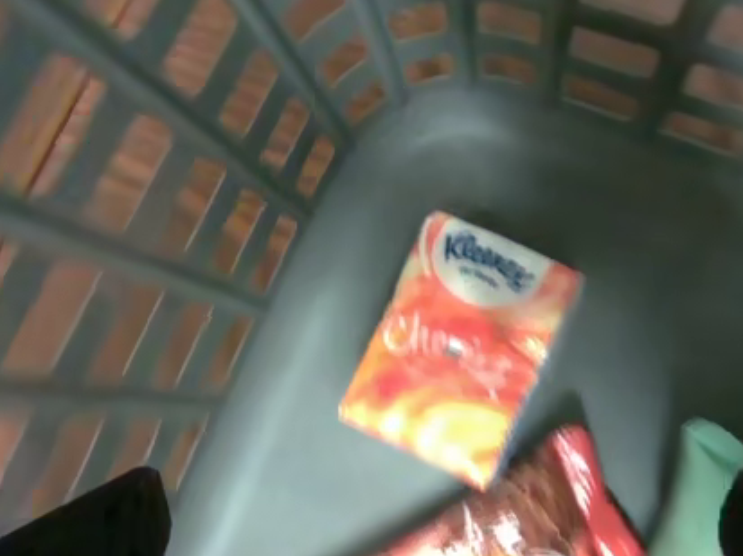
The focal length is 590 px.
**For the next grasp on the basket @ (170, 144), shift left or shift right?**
left

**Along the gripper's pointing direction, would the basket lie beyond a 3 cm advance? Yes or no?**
yes

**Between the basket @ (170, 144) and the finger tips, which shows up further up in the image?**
the basket @ (170, 144)

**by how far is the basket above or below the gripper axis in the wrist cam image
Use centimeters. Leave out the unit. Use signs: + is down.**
-4.4

